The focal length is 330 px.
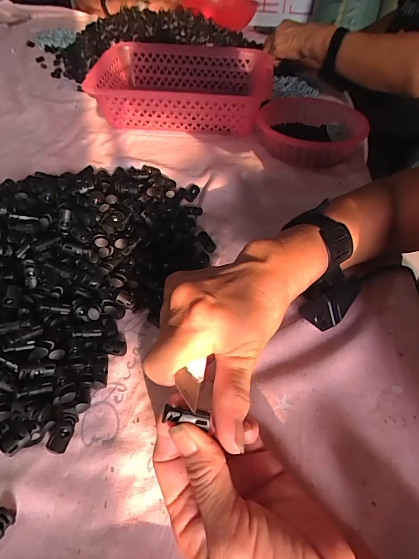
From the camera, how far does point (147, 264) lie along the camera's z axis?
342 mm

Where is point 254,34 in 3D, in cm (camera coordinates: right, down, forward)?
(13.5, -73.9, 100.5)

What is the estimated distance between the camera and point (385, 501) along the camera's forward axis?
8.94 inches

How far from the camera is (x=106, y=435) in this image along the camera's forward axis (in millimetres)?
254

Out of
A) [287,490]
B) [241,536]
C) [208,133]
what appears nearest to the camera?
[241,536]

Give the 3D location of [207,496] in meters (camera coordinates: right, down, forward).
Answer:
(-0.001, 0.110, 0.170)

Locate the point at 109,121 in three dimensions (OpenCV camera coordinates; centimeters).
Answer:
(-17.3, -27.6, 58.1)

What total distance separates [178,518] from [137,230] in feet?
0.868

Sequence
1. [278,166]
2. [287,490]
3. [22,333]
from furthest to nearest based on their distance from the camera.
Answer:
1. [278,166]
2. [22,333]
3. [287,490]

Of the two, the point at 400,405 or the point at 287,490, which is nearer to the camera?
the point at 287,490

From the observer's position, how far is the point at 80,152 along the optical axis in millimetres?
527

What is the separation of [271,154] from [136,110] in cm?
23.3

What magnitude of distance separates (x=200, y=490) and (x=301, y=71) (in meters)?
0.867

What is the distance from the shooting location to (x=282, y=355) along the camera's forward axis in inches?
12.06

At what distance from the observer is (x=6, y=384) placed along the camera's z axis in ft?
0.828

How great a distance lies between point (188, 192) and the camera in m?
0.453

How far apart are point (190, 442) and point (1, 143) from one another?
567 mm

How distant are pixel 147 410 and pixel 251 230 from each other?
0.248 meters

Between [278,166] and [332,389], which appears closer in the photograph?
[332,389]

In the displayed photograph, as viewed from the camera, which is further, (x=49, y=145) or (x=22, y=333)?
(x=49, y=145)

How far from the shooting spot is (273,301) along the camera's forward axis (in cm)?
23.6

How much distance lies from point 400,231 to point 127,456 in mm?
342

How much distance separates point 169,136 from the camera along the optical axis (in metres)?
0.572
